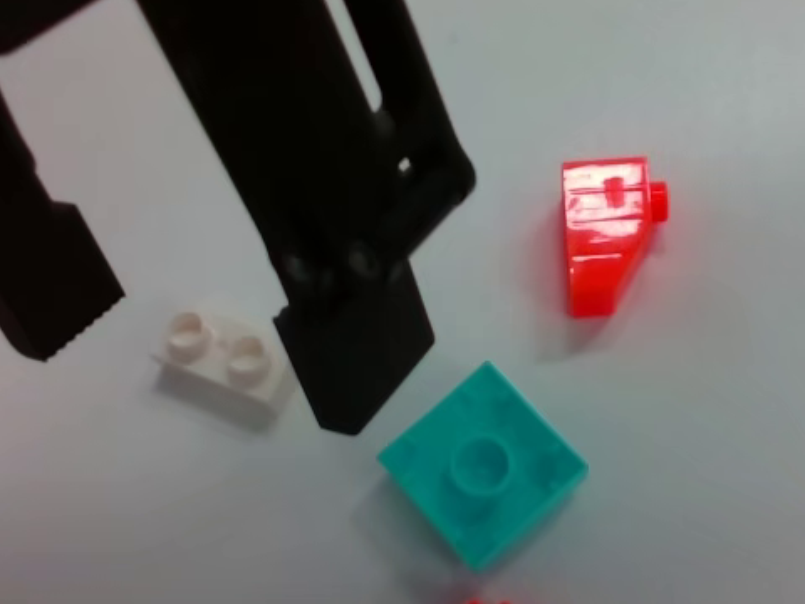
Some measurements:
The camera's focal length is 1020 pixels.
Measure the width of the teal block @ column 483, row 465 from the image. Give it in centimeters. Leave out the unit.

3

